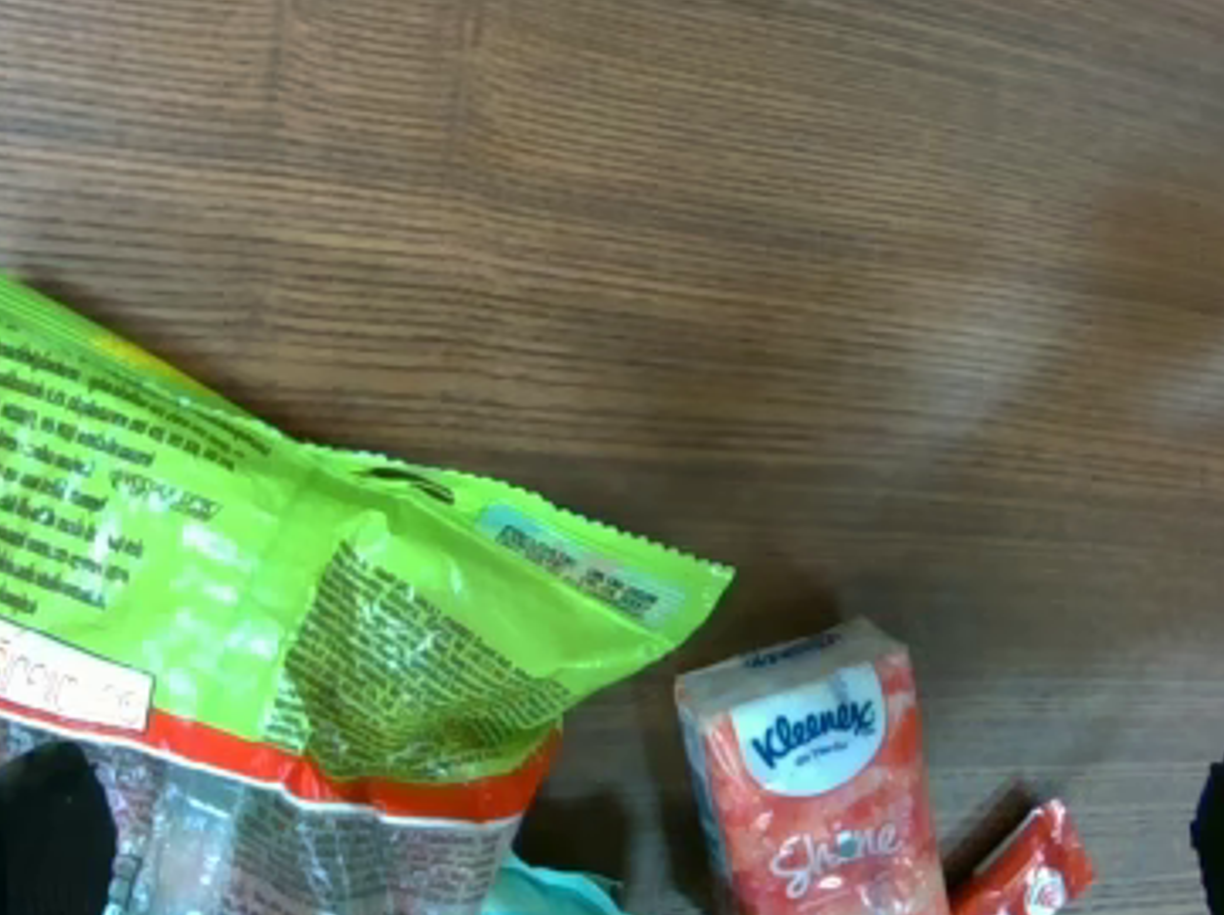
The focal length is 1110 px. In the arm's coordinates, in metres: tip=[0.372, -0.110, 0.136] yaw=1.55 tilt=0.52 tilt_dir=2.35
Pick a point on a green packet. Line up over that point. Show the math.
Green packet: at (313, 625)
Going straight down, the gripper lands at: (430, 548)
Offset right in the image ≈ -0.021 m
Offset up in the image ≈ -0.011 m
Image right, in the arm's axes = (cos(yaw), sin(yaw)) = (cos(1.55), sin(1.55)) = (0.021, 1.000)
Image up, in the arm's axes = (-sin(yaw), cos(yaw)) = (-1.000, 0.021)
Move = offset right × image right + offset up × image up = -0.021 × (0.021, 1.000) + (-0.011) × (-1.000, 0.021) = (0.011, -0.021) m
Goal = tip + move = (0.372, -0.110) + (0.011, -0.021) = (0.383, -0.131) m
Length of the move = √(0.011² + (-0.021)²) = 0.024 m
Lined up already (within 0.02 m)? 0.024 ≥ 0.02, so no
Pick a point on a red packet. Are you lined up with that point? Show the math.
Red packet: at (798, 713)
Going straight down, the gripper lands at: (430, 548)
Offset right in the image ≈ 0.082 m
Offset up in the image ≈ -0.046 m
Image right, in the arm's axes = (cos(yaw), sin(yaw)) = (cos(1.55), sin(1.55)) = (0.021, 1.000)
Image up, in the arm's axes = (-sin(yaw), cos(yaw)) = (-1.000, 0.021)
Move = offset right × image right + offset up × image up = 0.082 × (0.021, 1.000) + (-0.046) × (-1.000, 0.021) = (0.048, 0.081) m
Goal = tip + move = (0.372, -0.110) + (0.048, 0.081) = (0.420, -0.029) m
Length of the move = √(0.048² + 0.081²) = 0.094 m
Lined up (within 0.02 m)? 0.094 ≥ 0.02, so no
